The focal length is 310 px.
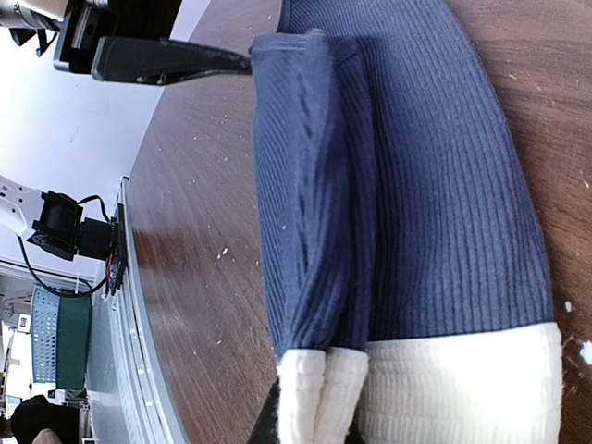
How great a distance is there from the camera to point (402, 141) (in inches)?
3.59

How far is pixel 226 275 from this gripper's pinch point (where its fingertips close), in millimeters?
91

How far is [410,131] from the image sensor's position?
0.09 m

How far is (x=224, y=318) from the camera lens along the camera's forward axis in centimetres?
16.1

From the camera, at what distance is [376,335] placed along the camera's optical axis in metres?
0.08

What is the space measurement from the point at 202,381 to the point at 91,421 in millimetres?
710

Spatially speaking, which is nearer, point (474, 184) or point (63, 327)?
point (474, 184)

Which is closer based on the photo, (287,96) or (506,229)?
(506,229)

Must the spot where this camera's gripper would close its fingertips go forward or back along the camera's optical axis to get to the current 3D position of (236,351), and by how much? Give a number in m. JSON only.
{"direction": "forward", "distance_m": 0.053}

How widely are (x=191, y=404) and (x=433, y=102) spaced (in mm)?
208

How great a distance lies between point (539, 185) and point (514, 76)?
0.04 meters

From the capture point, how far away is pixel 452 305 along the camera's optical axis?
0.07 metres

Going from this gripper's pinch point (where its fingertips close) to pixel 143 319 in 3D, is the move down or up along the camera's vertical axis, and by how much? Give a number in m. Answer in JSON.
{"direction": "down", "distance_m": 0.046}

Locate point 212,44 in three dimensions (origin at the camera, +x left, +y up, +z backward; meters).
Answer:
(0.110, 0.218, -0.338)

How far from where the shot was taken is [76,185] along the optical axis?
1.852 ft

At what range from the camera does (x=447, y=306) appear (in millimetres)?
70

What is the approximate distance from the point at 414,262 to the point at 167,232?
0.788 feet

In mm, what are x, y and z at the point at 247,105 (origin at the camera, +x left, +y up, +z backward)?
(36, 78, -204)

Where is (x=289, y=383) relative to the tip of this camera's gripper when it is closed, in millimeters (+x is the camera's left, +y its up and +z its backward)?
(4, 18, 28)

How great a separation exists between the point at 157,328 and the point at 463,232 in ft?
0.83

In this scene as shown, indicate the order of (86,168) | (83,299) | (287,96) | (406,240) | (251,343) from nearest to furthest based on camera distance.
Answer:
(406,240) → (287,96) → (251,343) → (86,168) → (83,299)

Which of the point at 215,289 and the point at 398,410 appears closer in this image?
the point at 398,410

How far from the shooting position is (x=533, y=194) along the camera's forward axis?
2.59 inches

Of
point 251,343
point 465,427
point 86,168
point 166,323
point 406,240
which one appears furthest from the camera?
point 86,168

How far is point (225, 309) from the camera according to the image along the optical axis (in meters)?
0.16

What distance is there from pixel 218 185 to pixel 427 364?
171mm

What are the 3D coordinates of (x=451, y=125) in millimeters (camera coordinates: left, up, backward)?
(-43, 27, -80)
